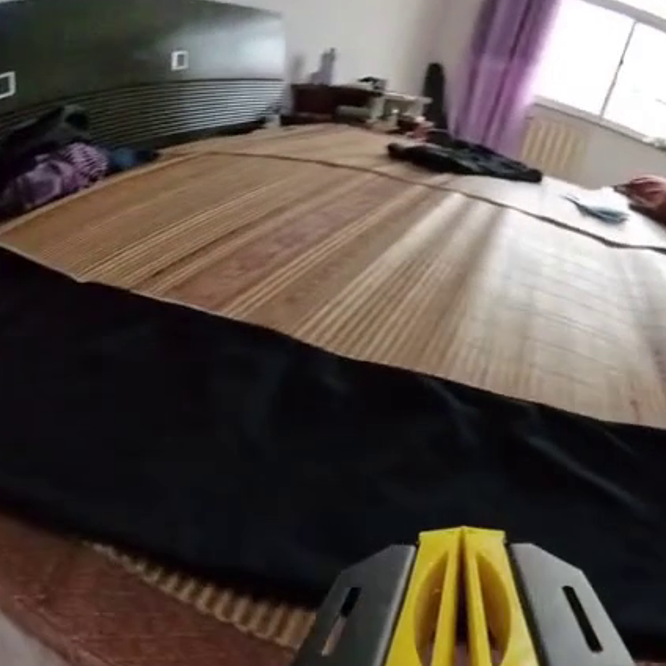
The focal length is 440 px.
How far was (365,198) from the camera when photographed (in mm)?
1058

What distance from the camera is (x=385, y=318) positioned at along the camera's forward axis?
0.581 metres

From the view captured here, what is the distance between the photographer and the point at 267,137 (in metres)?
1.973

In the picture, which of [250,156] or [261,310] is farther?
[250,156]

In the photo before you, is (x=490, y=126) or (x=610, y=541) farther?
(x=490, y=126)

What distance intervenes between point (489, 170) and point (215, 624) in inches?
68.92

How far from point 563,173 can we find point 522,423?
5171 mm

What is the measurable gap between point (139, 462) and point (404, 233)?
66.9cm

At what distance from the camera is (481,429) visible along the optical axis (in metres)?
0.379

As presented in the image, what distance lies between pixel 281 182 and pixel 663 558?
112.0cm

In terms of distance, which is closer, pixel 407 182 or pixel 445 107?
pixel 407 182

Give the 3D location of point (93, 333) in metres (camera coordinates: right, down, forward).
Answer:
(-0.282, -0.016, 0.508)

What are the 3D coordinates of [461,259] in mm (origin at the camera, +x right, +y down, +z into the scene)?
(220, -136, 784)

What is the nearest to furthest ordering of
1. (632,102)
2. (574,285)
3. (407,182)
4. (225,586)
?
(225,586)
(574,285)
(407,182)
(632,102)

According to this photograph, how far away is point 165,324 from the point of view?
50.9cm

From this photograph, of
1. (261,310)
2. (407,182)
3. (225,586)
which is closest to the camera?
(225,586)

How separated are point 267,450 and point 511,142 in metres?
5.108

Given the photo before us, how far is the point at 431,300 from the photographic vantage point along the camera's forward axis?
0.635 m

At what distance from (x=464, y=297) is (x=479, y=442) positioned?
0.333 m

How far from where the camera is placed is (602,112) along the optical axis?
169.91 inches

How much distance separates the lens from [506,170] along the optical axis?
1.776 m

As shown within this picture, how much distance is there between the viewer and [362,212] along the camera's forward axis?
96.5 cm

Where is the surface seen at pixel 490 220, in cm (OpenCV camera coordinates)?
(35.9, -28.5, 103.8)
